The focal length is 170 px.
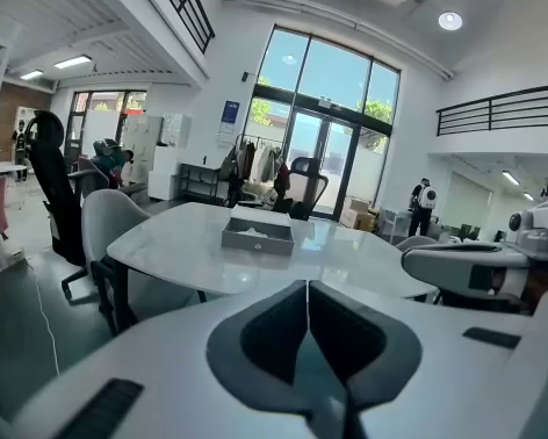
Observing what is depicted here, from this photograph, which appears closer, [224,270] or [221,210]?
[224,270]

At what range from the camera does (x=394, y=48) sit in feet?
8.164

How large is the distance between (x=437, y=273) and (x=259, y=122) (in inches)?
159.39

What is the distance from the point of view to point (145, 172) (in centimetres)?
305.3

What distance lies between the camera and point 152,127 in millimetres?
2850

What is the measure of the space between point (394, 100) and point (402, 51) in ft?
4.466

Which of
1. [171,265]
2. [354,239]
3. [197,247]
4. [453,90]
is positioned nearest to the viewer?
[171,265]

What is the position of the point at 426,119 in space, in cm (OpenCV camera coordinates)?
(393.6, -257.7, 304.7)

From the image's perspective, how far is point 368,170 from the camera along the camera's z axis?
12.376 ft

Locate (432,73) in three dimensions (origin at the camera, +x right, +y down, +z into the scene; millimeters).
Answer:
(4326, -4050, 2639)

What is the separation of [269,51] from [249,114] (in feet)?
5.378

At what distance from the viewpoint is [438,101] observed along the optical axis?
9.399 ft

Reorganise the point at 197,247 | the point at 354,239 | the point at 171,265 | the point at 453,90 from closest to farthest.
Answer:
the point at 171,265 < the point at 197,247 < the point at 354,239 < the point at 453,90

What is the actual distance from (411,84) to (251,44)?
13.500 ft

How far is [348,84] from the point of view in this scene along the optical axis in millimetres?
3175

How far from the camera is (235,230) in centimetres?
70.0

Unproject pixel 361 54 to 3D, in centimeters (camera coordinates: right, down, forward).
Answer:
(205.7, -415.7, 288.6)

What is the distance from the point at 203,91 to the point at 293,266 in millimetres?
4054

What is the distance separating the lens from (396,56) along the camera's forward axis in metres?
2.607

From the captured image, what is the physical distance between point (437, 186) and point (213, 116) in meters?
5.942

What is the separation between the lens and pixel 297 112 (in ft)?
11.303

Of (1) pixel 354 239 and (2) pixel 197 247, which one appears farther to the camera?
(1) pixel 354 239

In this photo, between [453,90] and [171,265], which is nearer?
[171,265]
